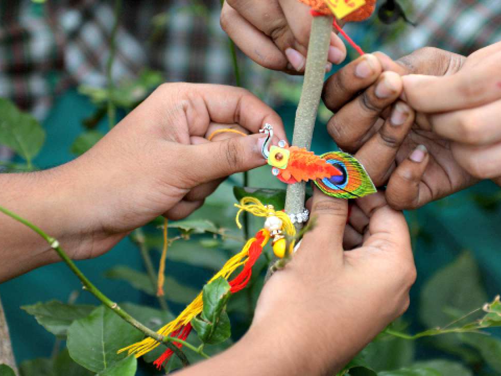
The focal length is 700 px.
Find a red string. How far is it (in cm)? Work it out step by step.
Location: (341, 31)
Endpoints: (311, 9), (363, 52)
Apparent size = √((363 - 311)² + (52 - 9)²) = 67 px
Actual size ≈ 3.7 cm
Distance from the camera = focal length · actual size / apparent size = 700 · 3.7 / 67 = 38.7 cm
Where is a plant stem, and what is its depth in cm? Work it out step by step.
Location: (309, 102)
Endpoints: (297, 228), (323, 16)
Apparent size = √((323 - 297)² + (228 - 16)²) = 214 px
Actual size ≈ 11.7 cm
Distance from the camera = focal length · actual size / apparent size = 700 · 11.7 / 214 = 38.3 cm
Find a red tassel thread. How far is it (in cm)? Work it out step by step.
Location: (233, 289)
Endpoints: (156, 366), (263, 231)
Apparent size = √((263 - 156)² + (366 - 231)²) = 172 px
Actual size ≈ 9.9 cm
Distance from the camera = focal length · actual size / apparent size = 700 · 9.9 / 172 = 40.3 cm
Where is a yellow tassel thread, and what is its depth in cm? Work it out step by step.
Location: (194, 304)
Endpoints: (135, 356), (267, 233)
Apparent size = √((267 - 135)² + (356 - 233)²) = 180 px
Actual size ≈ 10.2 cm
Distance from the camera = focal length · actual size / apparent size = 700 · 10.2 / 180 = 39.7 cm
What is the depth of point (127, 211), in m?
0.43
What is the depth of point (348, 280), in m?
0.36
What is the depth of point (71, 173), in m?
0.43
